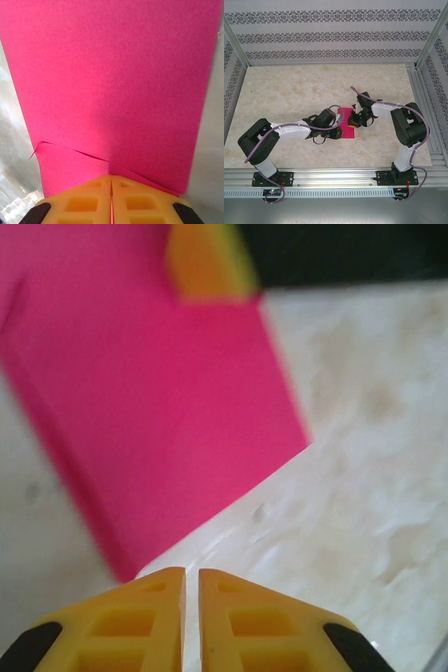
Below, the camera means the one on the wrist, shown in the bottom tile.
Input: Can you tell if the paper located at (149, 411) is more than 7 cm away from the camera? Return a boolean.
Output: True
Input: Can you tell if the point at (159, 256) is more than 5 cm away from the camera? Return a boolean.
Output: True
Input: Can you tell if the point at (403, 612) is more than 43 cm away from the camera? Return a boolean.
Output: False
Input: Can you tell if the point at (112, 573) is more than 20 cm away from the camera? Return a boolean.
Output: False
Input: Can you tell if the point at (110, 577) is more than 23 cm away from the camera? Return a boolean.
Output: False
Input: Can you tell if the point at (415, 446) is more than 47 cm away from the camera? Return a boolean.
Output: False
